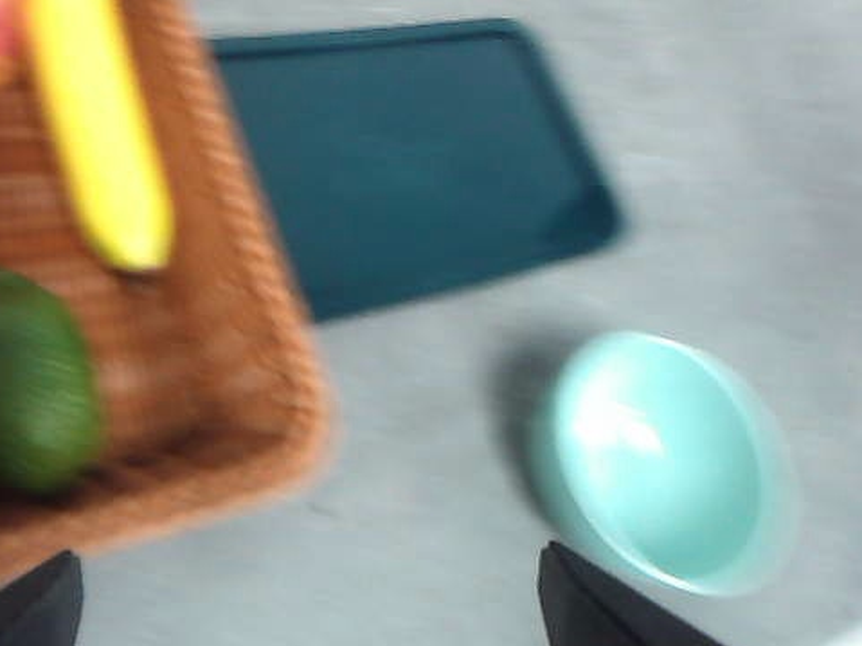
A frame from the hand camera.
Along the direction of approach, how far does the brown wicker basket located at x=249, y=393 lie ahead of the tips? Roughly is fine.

215 mm

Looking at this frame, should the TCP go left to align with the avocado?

yes

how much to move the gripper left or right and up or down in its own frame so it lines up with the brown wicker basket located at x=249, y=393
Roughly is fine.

left 28 mm; down 57 mm

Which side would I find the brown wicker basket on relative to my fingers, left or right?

left

